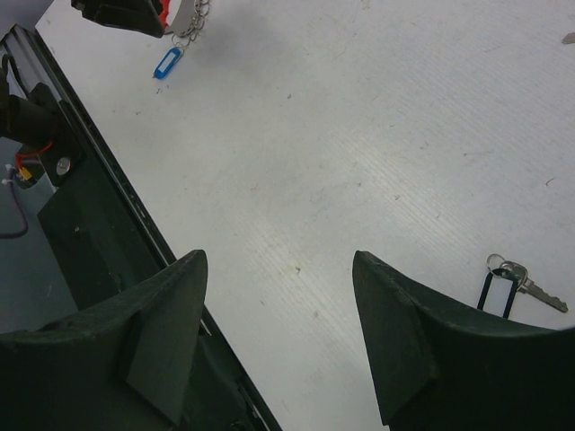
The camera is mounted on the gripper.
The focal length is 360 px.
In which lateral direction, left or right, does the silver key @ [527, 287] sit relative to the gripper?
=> right
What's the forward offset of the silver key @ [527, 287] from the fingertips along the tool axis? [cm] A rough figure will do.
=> 5 cm
